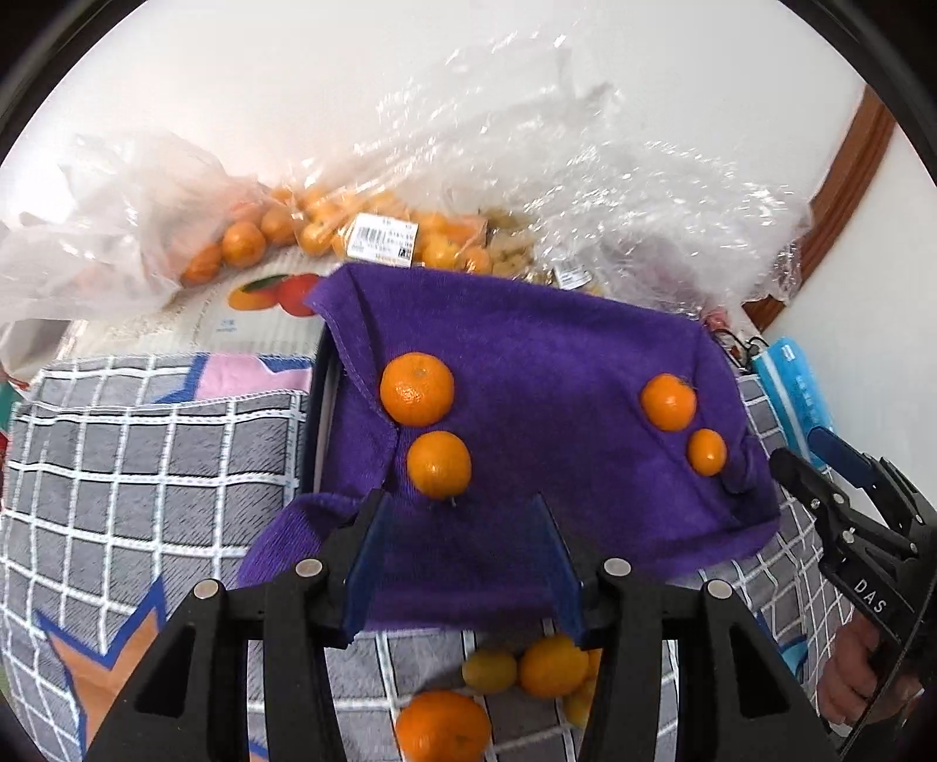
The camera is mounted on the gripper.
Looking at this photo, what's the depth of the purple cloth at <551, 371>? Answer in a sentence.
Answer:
The camera depth at the purple cloth at <551, 371> is 9.8 inches.
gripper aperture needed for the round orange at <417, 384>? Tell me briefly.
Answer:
The round orange at <417, 384> has a width of 1.5 inches.
